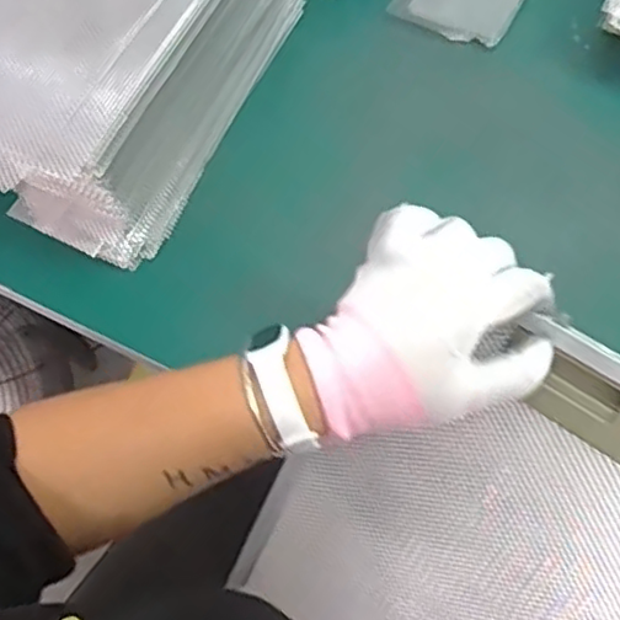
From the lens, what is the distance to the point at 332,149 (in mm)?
708

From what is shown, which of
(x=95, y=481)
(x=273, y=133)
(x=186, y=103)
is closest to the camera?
(x=95, y=481)

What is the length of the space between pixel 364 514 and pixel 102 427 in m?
0.23

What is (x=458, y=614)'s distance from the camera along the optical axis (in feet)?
1.83

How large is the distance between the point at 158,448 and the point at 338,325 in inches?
4.84

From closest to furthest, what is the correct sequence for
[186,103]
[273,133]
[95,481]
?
[95,481] < [186,103] < [273,133]

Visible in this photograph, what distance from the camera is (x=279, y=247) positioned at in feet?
2.38

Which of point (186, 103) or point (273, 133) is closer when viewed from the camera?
point (186, 103)

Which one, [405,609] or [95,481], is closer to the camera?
[95,481]

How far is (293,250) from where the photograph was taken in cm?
72.9

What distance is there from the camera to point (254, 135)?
693 millimetres

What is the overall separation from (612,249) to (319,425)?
35.4 cm

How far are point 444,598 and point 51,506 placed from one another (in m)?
0.29

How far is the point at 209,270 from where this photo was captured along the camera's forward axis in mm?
724

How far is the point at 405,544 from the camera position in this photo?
0.57m

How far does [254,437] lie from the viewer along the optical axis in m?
0.42

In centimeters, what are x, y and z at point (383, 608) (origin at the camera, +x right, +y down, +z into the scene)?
(4.9, 21.1, 58.2)

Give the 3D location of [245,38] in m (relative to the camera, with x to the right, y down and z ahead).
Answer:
(-0.057, -0.240, 0.633)

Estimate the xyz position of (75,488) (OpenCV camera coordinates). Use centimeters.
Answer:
(-12.9, 9.6, 41.0)

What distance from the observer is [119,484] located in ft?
1.36

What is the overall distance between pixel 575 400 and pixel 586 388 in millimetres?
10

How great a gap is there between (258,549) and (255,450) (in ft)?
0.64

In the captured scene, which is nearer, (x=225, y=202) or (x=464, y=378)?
(x=464, y=378)
